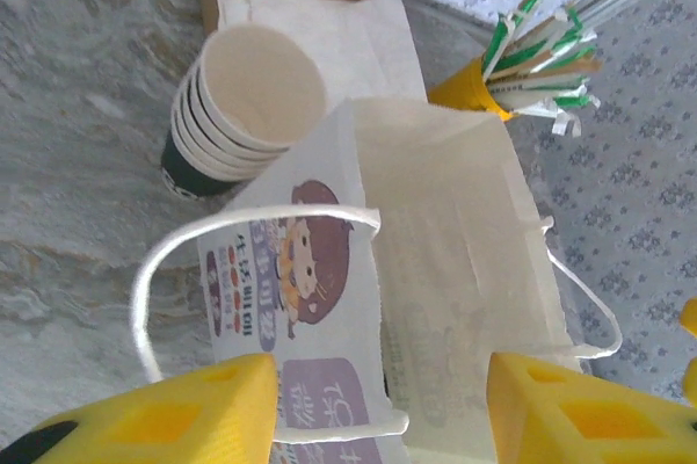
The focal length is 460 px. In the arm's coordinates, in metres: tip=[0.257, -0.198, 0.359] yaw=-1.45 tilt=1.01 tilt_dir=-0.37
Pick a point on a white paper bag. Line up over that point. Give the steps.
White paper bag: at (451, 231)
Where the gripper would land: (118, 391)
Offset right in the image ≈ 0.155 m
Offset up in the image ≈ 0.103 m
Image right, in the arm's axes = (cos(yaw), sin(yaw)) = (cos(-1.45), sin(-1.45)) = (0.121, -0.993)
Image up, in the arm's axes = (-sin(yaw), cos(yaw)) = (0.993, 0.121)
Move = offset right × image right + offset up × image up = 0.155 × (0.121, -0.993) + 0.103 × (0.993, 0.121) = (0.121, -0.141) m
Target = tip + move = (0.257, -0.198) + (0.121, -0.141) = (0.378, -0.339) m
Distance to move = √(0.121² + (-0.141)²) = 0.186 m
Lined up to begin with (within 0.02 m)? 0.186 ≥ 0.02, so no
